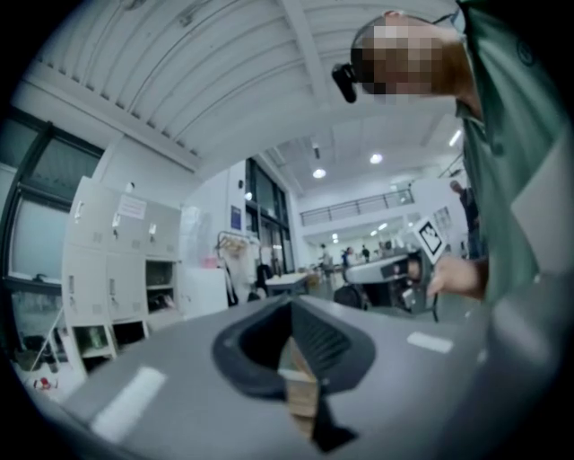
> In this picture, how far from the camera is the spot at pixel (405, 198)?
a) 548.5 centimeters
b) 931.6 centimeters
a) 548.5 centimeters
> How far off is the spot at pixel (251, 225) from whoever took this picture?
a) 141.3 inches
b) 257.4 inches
a) 141.3 inches
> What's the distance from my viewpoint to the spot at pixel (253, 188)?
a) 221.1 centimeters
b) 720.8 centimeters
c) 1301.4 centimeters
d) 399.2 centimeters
d) 399.2 centimeters
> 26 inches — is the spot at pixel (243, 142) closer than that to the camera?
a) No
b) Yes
a) No
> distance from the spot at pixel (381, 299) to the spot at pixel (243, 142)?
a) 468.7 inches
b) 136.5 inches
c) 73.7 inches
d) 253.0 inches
c) 73.7 inches
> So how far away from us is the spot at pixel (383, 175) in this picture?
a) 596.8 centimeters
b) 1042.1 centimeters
a) 596.8 centimeters
